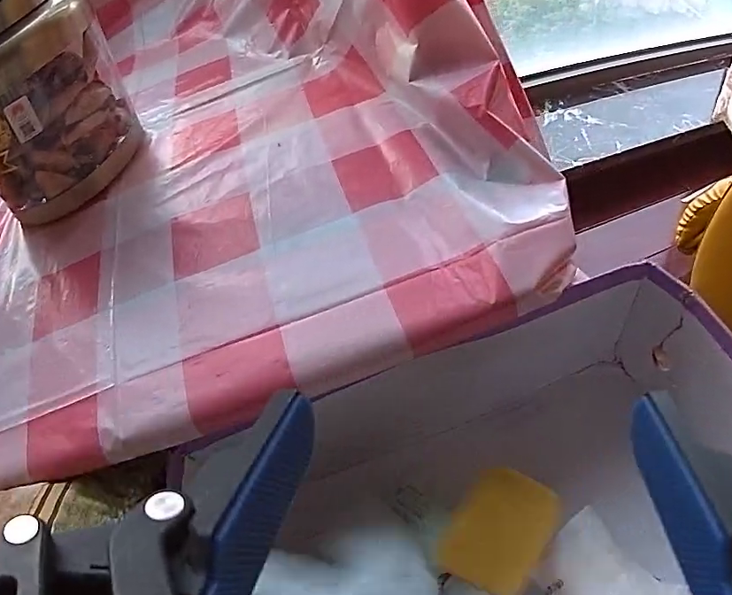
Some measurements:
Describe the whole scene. A table with a shiny red and white checked plastic cover stands near a window, with a clear jar of brown pieces on it. Below the table edge is an open pale box holding a yellow item and some white crumpled material. The two blue fingers of a gripper are in the foreground, over the box.
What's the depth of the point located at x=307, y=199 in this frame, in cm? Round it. 33
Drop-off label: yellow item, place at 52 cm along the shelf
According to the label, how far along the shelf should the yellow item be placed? It should be placed at 52 cm along the shelf.
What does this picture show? A gripper with two blue fingers reaches into an open white box with purple edges, next to a table covered with a red and white checked plastic cloth.
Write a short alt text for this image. Blue gripper fingers over an open box beside a checked tablecloth.
